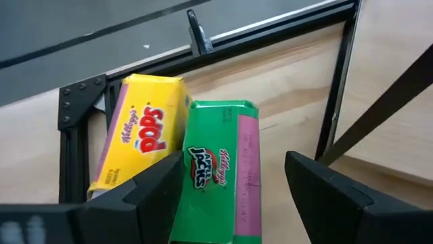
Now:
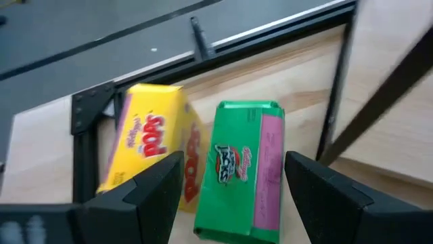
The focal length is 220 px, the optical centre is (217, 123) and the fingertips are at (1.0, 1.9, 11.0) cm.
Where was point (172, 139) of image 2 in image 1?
[171, 134]
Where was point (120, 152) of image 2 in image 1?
[114, 148]
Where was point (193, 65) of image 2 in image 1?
[190, 59]
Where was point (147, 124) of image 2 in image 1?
[145, 117]
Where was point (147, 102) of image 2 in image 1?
[145, 93]
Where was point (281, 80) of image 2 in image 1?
[281, 77]
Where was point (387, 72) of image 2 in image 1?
[393, 73]
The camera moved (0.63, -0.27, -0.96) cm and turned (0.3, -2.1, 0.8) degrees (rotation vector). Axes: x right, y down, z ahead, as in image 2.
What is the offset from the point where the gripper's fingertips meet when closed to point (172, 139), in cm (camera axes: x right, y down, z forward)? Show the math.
In image 1: (171, 134)
Lens distortion: small
Without the rotation = (171, 134) rotated by (-0.3, 2.1, -0.8) degrees = (180, 136)
Disparity in x = 180 - 172 = 8 px, too small to triangulate
Depth: about 12.7 cm
Right of the camera = (x - centre x) * depth / focal length = (172 - 217) * 12.7 / 220 = -2.6 cm
Down from the camera = (y - centre y) * depth / focal length = (139 - 123) * 12.7 / 220 = 0.9 cm
From the fingertips = (right, down, depth) - fingertips = (-2.6, 0.9, 12.7) - (1.0, 1.9, 11.0) = (-3.6, -1.0, 1.7) cm
Between the fingers? no
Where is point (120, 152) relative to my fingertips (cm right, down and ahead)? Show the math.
In image 1: (114, 148)
Lens distortion: small
Without the rotation = (114, 148) rotated by (-0.3, 2.1, -0.8) degrees = (124, 150)
Disparity in x = 124 - 120 = 4 px, too small to triangulate
Depth: about 11.8 cm
Right of the camera = (x - centre x) * depth / focal length = (120 - 217) * 11.8 / 220 = -5.2 cm
Down from the camera = (y - centre y) * depth / focal length = (152 - 123) * 11.8 / 220 = 1.6 cm
From the fingertips = (right, down, depth) - fingertips = (-5.2, 1.6, 11.8) - (1.0, 1.9, 11.0) = (-6.2, -0.3, 0.8) cm
Between the fingers? no
